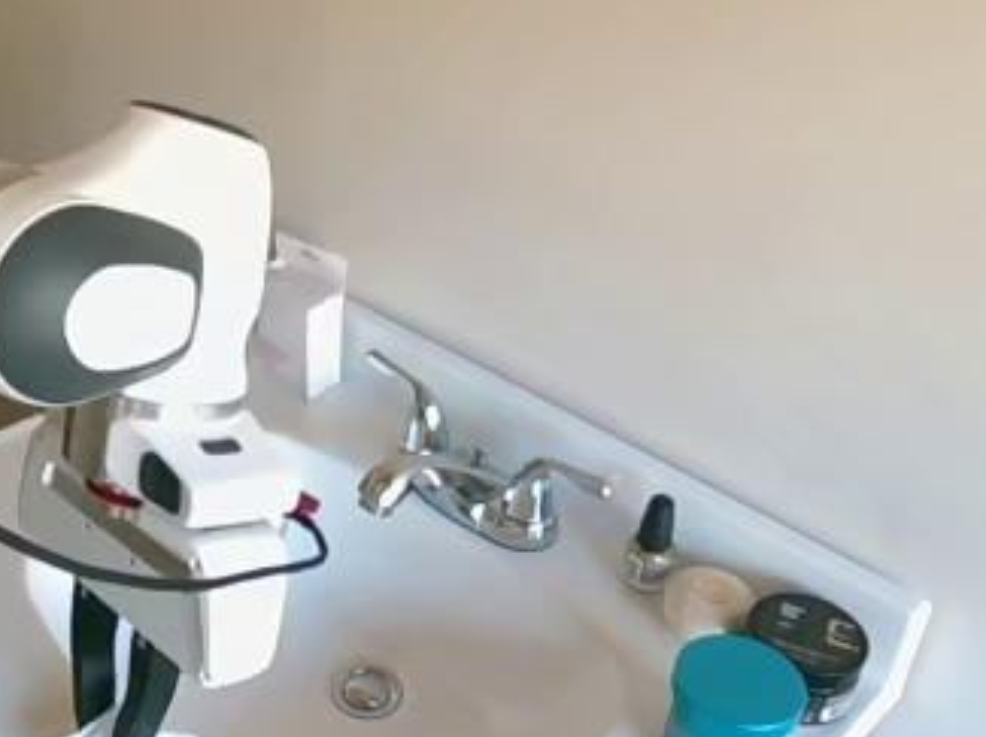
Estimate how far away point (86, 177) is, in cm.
49.1
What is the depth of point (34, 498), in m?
0.675
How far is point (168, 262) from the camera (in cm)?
49.4
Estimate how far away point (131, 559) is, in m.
0.597
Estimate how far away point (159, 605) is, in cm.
58.0
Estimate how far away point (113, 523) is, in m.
0.614
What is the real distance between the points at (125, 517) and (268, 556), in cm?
8.9
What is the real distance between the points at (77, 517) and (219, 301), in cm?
16.3
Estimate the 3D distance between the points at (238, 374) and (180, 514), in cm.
8.3
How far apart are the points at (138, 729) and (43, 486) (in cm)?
14.5
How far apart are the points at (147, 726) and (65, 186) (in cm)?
29.8
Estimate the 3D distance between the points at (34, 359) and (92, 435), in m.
0.105
